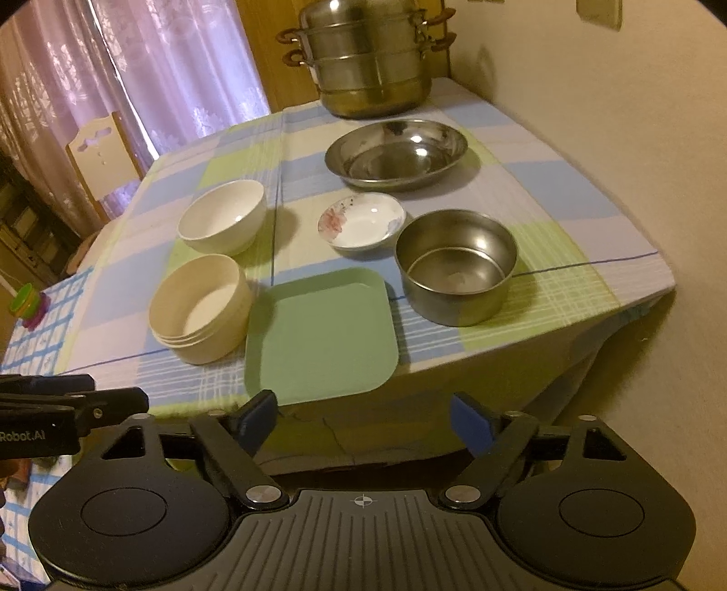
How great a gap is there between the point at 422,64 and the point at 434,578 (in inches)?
30.01

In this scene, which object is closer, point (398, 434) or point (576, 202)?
point (576, 202)

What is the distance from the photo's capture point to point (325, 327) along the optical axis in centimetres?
32.2

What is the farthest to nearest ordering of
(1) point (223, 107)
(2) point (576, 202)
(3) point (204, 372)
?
1. (1) point (223, 107)
2. (2) point (576, 202)
3. (3) point (204, 372)

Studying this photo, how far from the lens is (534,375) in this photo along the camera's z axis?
15.07 inches

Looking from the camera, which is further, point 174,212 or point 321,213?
point 174,212

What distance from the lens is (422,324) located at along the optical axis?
0.31m

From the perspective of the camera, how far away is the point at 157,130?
4.613 ft

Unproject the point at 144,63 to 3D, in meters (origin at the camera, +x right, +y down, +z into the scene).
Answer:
(-1.092, -1.265, 1.084)

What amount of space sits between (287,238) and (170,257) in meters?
0.20

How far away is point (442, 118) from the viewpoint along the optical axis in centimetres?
58.3

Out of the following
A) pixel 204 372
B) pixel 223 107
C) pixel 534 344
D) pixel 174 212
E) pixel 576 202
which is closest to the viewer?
pixel 534 344

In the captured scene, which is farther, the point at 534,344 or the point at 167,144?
the point at 167,144

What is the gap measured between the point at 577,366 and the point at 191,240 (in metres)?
0.57

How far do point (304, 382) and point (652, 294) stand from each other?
0.38 m

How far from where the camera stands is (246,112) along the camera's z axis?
148.7cm

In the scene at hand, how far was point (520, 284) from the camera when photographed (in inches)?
12.39

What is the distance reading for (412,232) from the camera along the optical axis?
32.6 centimetres

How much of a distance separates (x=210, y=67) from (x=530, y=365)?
1.84 m

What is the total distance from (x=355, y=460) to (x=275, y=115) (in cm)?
88.4

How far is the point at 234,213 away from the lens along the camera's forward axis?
0.44m

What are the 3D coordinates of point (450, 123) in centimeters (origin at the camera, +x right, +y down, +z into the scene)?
(16.9, -36.8, 56.2)

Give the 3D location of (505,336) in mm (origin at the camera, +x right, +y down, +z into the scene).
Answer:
(127, 18, 284)
